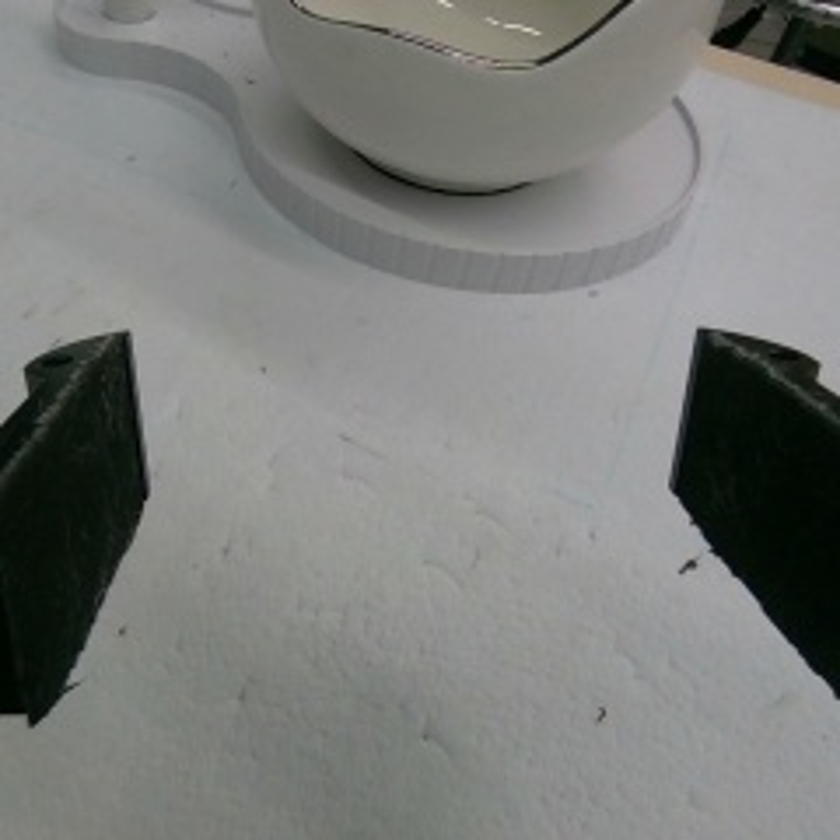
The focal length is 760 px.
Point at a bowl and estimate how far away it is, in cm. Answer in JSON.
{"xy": [477, 92], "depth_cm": 18.7}
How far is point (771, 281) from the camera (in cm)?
24.8
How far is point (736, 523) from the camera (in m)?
0.096
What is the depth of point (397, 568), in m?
0.174
